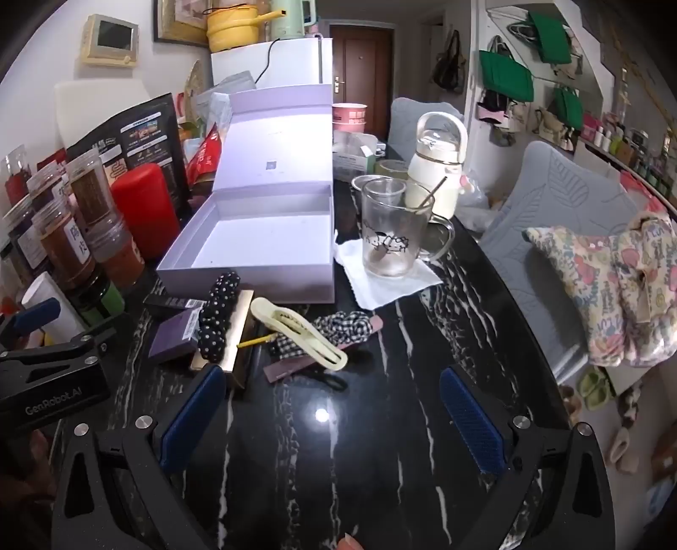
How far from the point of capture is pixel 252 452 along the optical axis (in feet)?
0.613

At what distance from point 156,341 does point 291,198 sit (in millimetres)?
322

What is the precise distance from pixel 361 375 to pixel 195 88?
0.865m

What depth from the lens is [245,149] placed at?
0.439 meters

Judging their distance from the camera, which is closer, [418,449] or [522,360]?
[418,449]

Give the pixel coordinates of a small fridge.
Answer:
[271, 63]

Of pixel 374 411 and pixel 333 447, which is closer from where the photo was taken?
pixel 333 447

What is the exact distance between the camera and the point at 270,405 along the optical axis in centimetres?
22.0

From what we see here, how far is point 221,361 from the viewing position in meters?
0.209

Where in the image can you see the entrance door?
[360,63]

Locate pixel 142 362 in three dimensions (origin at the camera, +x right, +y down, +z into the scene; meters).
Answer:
(-0.227, 0.089, 0.242)

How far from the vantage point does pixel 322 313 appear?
300 mm

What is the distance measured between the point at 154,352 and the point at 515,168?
2.495 metres

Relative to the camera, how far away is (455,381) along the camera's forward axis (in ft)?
0.308

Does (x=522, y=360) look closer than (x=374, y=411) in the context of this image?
No

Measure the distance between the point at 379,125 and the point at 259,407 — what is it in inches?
163.98

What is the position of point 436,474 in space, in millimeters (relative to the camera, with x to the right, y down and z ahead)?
(89, 159, 168)

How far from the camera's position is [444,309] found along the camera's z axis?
299 millimetres

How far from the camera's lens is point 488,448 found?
0.061 meters
